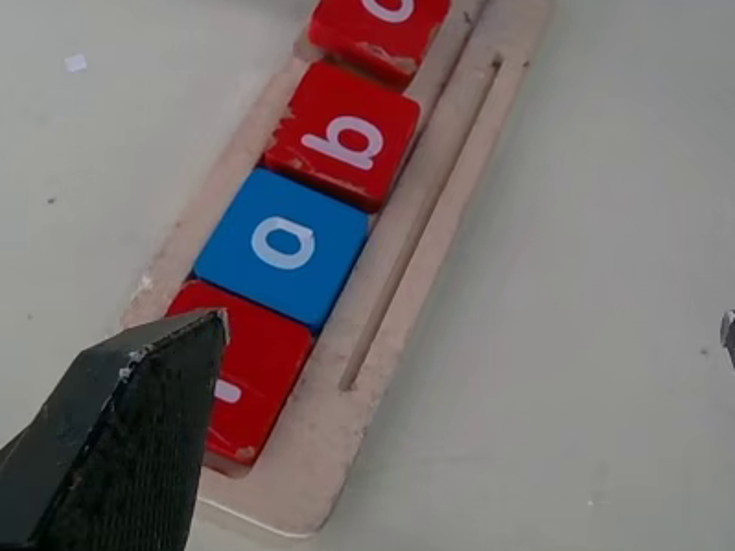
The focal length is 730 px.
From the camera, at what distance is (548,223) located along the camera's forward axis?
0.180 metres

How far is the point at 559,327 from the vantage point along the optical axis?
0.170m

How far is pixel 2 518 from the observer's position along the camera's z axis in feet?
0.195

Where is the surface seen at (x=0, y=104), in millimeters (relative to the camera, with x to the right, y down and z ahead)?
(-88, -41, 179)

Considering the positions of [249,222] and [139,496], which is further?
[249,222]

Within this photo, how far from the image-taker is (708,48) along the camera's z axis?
0.209 meters

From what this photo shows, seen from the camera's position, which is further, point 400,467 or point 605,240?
point 605,240

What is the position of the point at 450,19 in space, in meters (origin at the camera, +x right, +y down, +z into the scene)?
(0.023, -0.071, 0.202)

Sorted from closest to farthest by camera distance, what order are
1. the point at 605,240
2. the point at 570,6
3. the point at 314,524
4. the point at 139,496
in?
the point at 139,496 → the point at 314,524 → the point at 605,240 → the point at 570,6

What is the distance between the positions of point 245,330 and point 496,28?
0.363ft

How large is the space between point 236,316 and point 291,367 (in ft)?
0.054

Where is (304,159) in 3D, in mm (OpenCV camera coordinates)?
(-15, -28, 176)

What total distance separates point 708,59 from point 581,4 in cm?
4.1

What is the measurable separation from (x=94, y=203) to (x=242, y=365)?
5.3cm

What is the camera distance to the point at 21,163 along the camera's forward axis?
0.567 ft

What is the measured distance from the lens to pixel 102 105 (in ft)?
0.593

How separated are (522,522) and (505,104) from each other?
106mm

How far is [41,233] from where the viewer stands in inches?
6.52

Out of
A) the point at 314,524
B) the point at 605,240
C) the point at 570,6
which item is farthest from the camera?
the point at 570,6

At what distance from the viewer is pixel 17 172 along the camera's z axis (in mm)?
172

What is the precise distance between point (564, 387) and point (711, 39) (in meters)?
0.122

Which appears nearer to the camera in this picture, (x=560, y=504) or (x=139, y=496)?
(x=139, y=496)

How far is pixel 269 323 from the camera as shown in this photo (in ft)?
0.519
